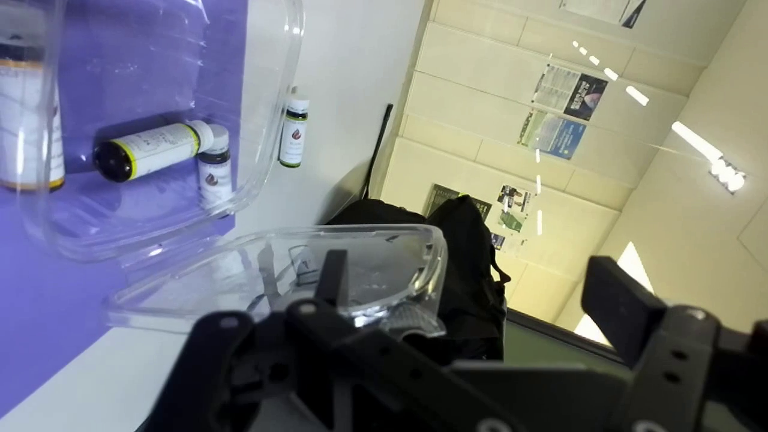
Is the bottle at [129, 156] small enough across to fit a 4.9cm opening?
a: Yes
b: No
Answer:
a
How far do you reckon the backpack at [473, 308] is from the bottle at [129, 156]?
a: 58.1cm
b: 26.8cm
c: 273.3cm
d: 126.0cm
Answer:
a
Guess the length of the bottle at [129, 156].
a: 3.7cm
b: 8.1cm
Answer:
b
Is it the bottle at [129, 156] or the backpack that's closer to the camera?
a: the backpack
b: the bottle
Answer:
b
